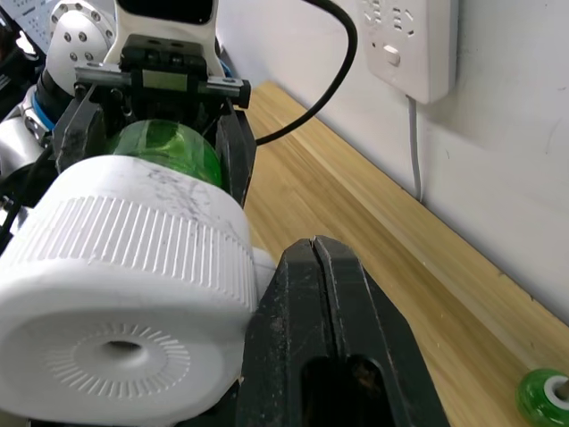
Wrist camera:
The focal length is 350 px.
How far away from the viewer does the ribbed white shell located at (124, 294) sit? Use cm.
The ribbed white shell located at (124, 294) sits about 6.4 centimetres away.
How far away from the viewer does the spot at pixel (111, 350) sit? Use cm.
The spot at pixel (111, 350) sits about 8.3 centimetres away.
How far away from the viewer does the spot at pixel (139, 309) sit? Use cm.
The spot at pixel (139, 309) sits about 6.6 centimetres away.
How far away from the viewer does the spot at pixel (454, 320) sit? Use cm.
The spot at pixel (454, 320) sits about 33.2 centimetres away.
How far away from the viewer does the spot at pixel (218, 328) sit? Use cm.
The spot at pixel (218, 328) sits about 7.4 centimetres away.
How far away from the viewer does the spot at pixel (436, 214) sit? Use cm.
The spot at pixel (436, 214) sits about 40.8 centimetres away.
